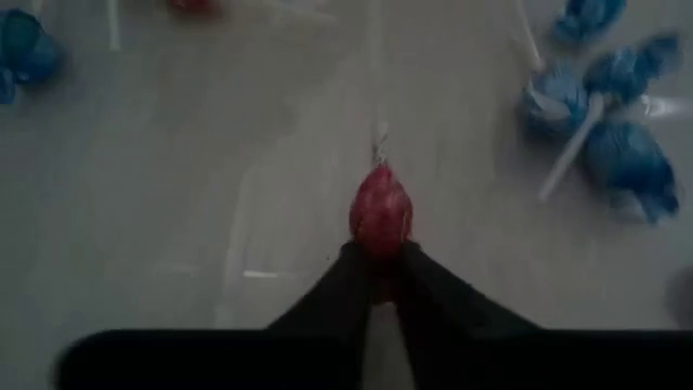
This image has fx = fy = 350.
**What's the grasp width for the small red sweet located at column 381, row 212 (centimetres)? Return JSON.**
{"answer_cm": 1.9}

**Find the distance between the small red sweet located at column 381, row 212 and the camera. I need it in centimetres. Return JSON.**
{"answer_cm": 9.4}

